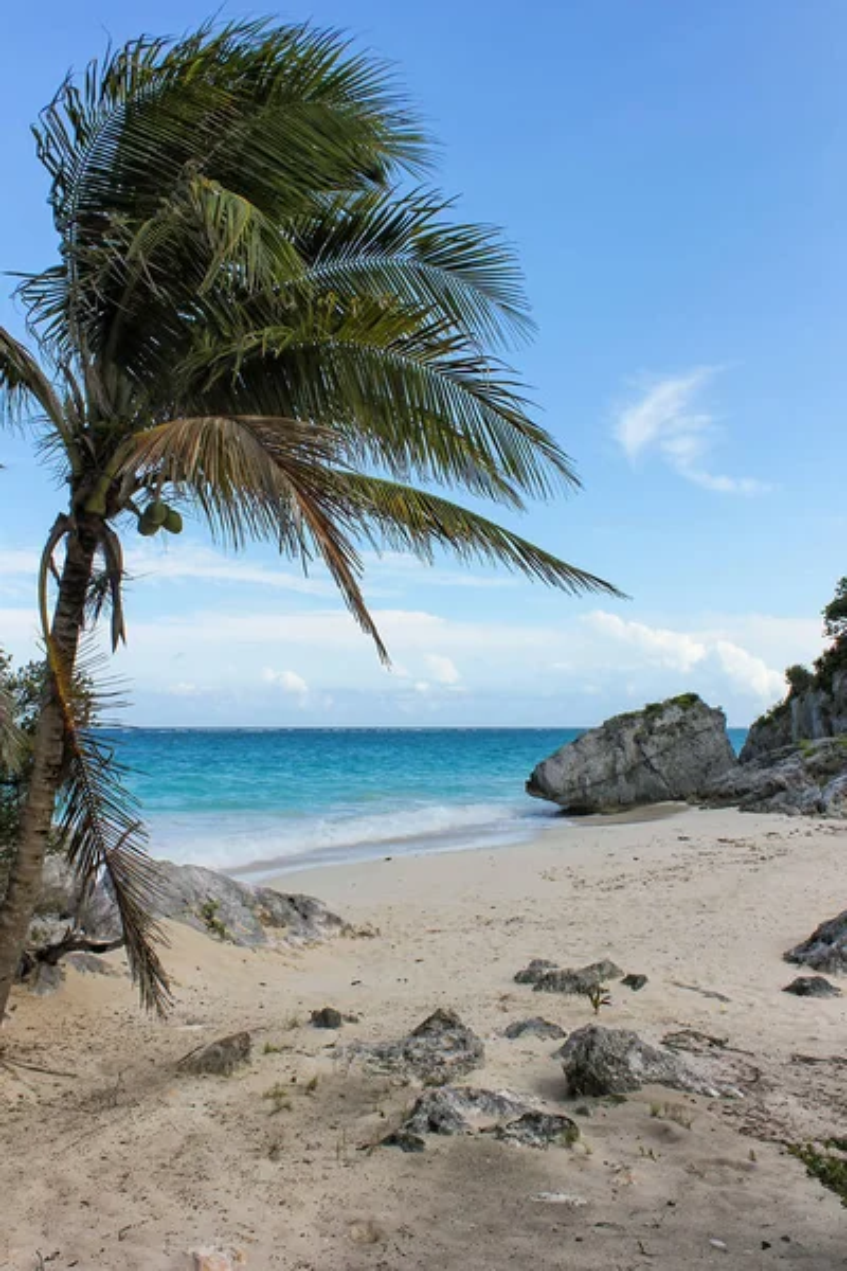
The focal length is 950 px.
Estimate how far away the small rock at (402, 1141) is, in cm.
461.7
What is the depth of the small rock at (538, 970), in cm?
818.8
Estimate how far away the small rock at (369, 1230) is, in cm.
387.3
